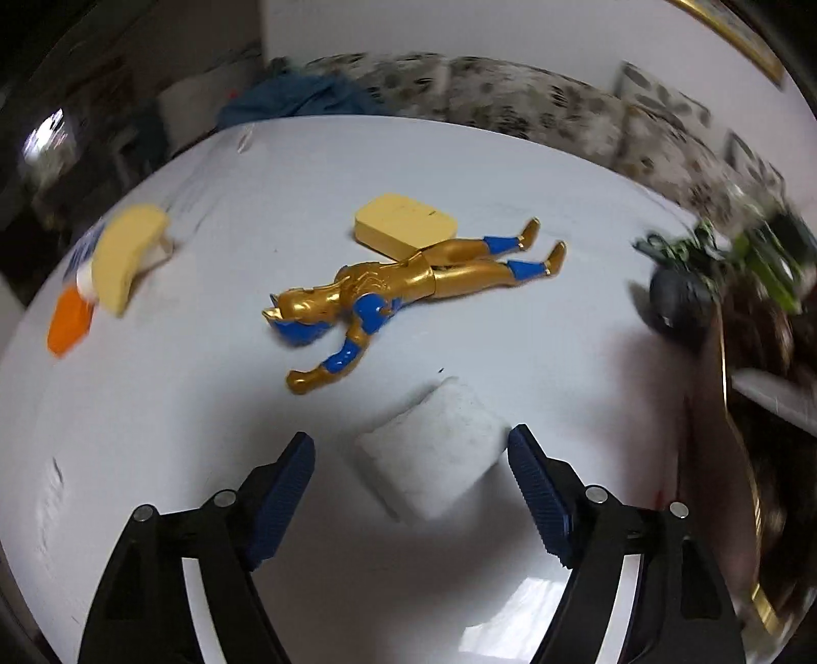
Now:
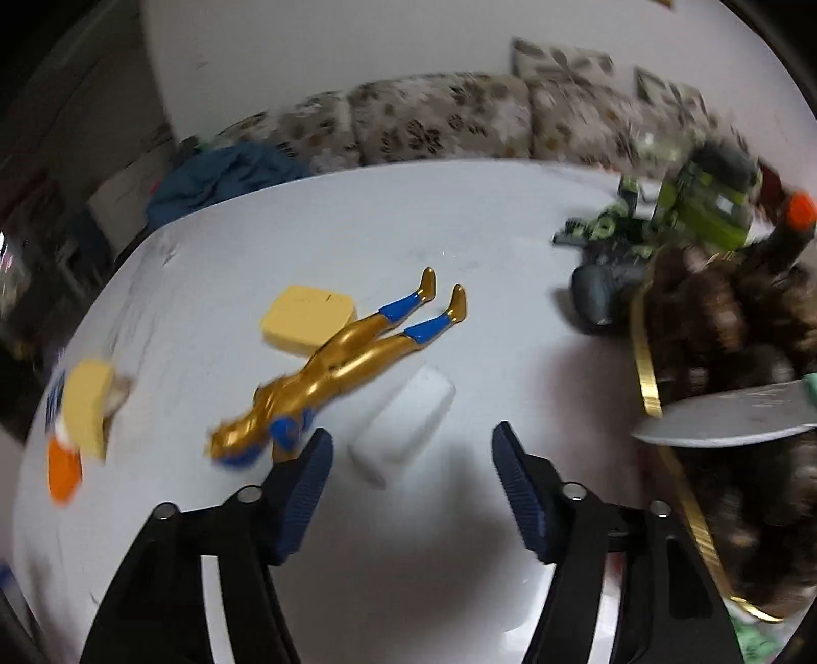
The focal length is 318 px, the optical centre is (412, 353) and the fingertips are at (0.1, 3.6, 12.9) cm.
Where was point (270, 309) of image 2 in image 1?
[367, 206]
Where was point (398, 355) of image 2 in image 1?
[491, 284]
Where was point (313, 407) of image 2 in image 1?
[403, 299]
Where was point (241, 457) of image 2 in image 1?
[307, 332]
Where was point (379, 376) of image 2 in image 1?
[468, 297]
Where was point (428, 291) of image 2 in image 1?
[528, 241]
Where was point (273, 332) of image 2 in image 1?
[369, 226]
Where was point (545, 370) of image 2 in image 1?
[617, 347]
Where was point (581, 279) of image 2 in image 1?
[661, 280]
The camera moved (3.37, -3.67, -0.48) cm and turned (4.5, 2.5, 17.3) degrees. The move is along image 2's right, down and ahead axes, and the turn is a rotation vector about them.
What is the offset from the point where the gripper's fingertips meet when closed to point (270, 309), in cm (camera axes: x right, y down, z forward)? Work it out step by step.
Same point in image 1: (367, 206)
Lens distortion: too large to triangulate
Depth ~ 20.8 cm
Right of the camera ~ -10.1 cm
Down from the camera ~ -3.1 cm
From the fingertips = (right, down, depth) - fingertips = (-10.1, -3.1, 20.8) - (0.1, 3.6, 12.9) = (-10.2, -6.7, 7.9) cm
Between the fingers? no
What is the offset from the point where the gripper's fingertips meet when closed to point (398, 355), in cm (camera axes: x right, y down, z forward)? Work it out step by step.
Same point in image 1: (491, 284)
Lens distortion: small
Without the rotation = (491, 284) rotated by (-4.5, -2.5, -17.3) degrees = (456, 292)
Disparity in y = 292 - 355 = -63 px
Pixels from centre = 292 - 353 = -61 px
Depth = (focal length * move down - pixels from centre * move ahead) / disparity = (318 * (-3.67) - (-61) * (-0.48)) / (-63) = (-1167.06 - 29.28) / (-63) = -1196.34 / (-63) = 19.0 cm
Right of the camera = (x - centre x) * depth / focal length = (398 - 412) * 19.0 / 318 = -0.8 cm
Down from the camera = (y - centre y) * depth / focal length = (355 - 353) * 19.0 / 318 = 0.1 cm
From the fingertips = (right, down, depth) - fingertips = (-0.8, 0.1, 19.0) - (0.1, 3.6, 12.9) = (-0.9, -3.5, 6.1) cm
Between the fingers? no
